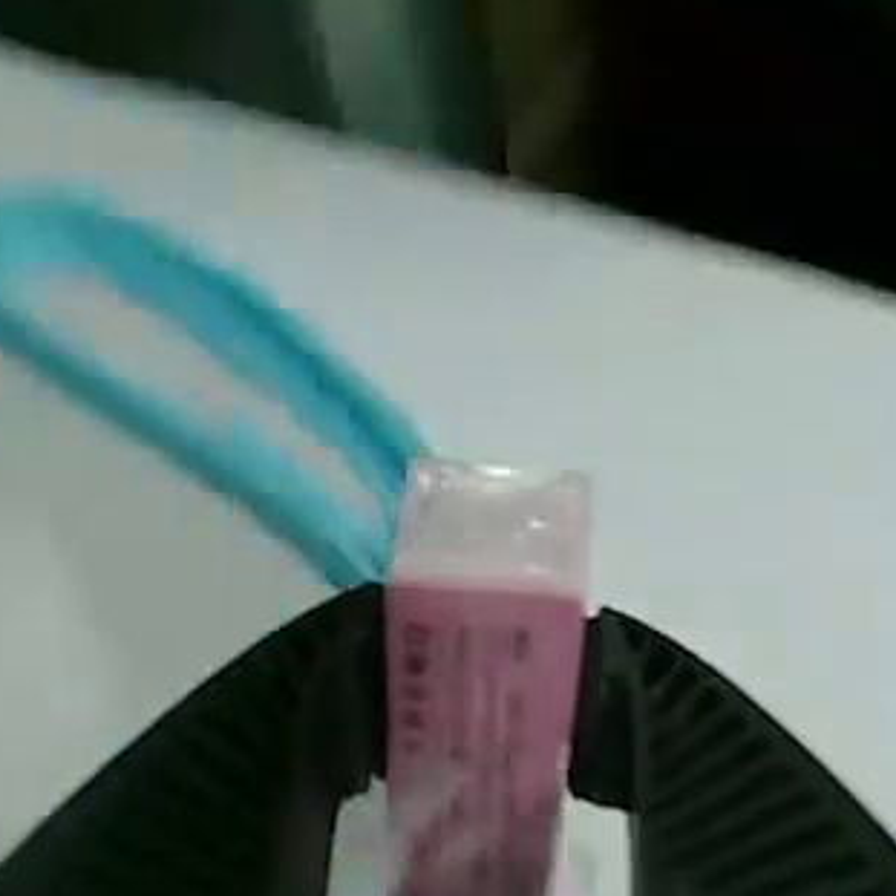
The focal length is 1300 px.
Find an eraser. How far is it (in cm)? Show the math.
Pixel: (465, 865)
Edge pixels: (388, 746), (569, 762)
Apparent size = sqrt((569 - 388)^2 + (762 - 746)^2) = 182 px
Physical size ≈ 1.8 cm
Depth = focal length * physical size / apparent size = 1300 * 1.8 / 182 = 12.9 cm
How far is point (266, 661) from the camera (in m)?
0.122
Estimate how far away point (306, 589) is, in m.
0.401
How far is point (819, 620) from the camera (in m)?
0.376
